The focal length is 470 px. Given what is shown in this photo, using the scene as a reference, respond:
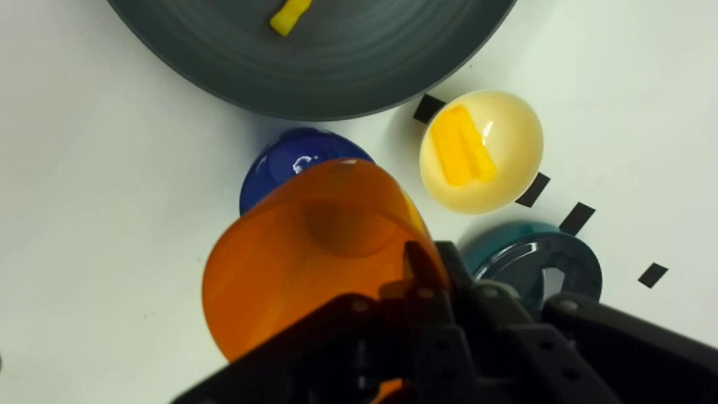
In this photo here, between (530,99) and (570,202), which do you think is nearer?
(530,99)

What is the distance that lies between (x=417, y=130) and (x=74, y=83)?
0.215 meters

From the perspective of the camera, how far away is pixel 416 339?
0.100 meters

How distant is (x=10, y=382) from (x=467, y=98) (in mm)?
381

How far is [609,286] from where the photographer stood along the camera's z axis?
1.375 feet

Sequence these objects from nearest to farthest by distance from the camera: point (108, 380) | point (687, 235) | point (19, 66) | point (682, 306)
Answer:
point (19, 66) → point (108, 380) → point (687, 235) → point (682, 306)

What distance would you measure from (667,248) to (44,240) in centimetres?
48.3

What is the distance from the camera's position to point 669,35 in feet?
1.128

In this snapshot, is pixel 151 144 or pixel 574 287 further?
pixel 574 287

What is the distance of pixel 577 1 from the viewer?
321 millimetres

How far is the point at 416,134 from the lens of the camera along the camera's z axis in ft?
1.081

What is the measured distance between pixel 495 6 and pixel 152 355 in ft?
1.100

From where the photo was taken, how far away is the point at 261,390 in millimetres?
90

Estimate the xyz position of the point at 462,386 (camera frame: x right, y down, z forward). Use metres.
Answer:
(0.019, 0.033, 0.086)

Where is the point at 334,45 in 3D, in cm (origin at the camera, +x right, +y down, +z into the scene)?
(-1.5, -9.5, 29.1)

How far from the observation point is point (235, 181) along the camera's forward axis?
1.036 ft

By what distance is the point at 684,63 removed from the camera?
1.162 ft
